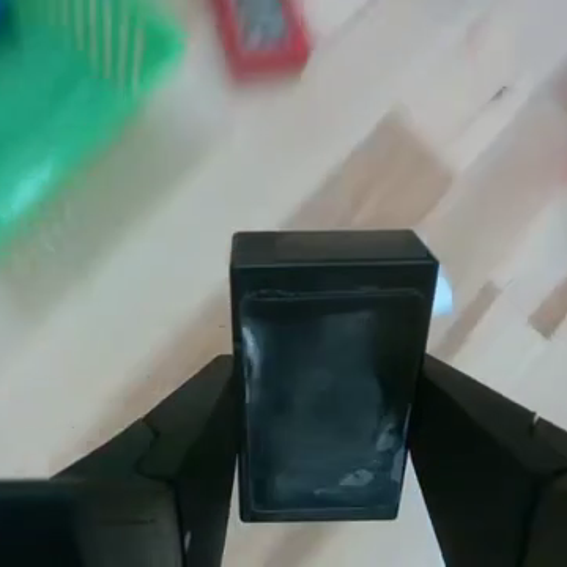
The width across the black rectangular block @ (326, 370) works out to 32mm.
